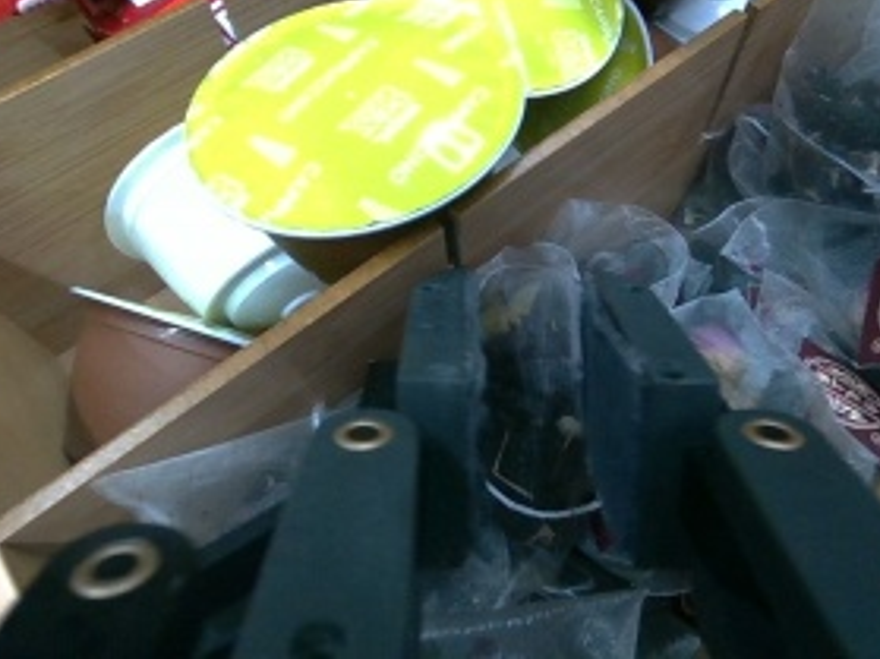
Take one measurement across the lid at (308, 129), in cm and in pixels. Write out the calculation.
Actual size ≈ 5.1 cm
Edges: (192, 165), (515, 68)
Size in pixels = √((515 - 192)² + (165 - 68)²) = 337 px
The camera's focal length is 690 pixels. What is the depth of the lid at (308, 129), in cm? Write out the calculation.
Depth = focal length × actual size / size in pixels = 690 × 5.1 / 337 = 10.4 cm
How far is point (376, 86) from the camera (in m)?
0.104
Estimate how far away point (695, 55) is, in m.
0.117
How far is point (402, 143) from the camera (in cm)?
9.8
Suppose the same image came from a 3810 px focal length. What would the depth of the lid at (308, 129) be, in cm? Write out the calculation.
Depth = focal length × actual size / size in pixels = 3810 × 5.1 / 337 = 57.7 cm
